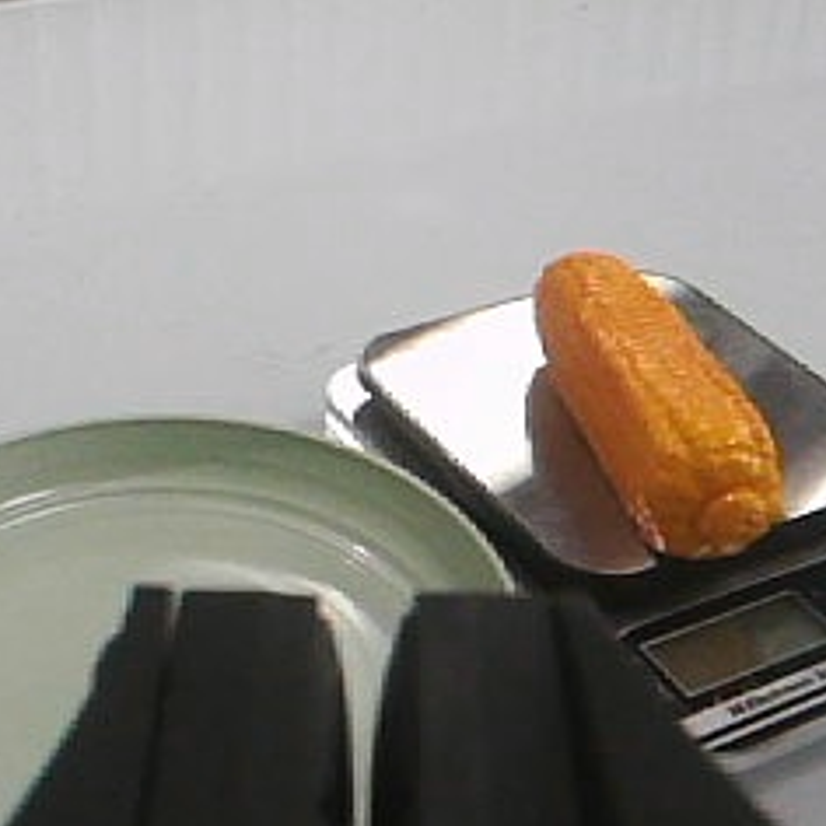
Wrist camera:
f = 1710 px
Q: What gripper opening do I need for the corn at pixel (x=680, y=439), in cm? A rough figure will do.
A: ~4 centimeters.
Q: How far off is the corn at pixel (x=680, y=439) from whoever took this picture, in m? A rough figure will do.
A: ~0.47 meters.
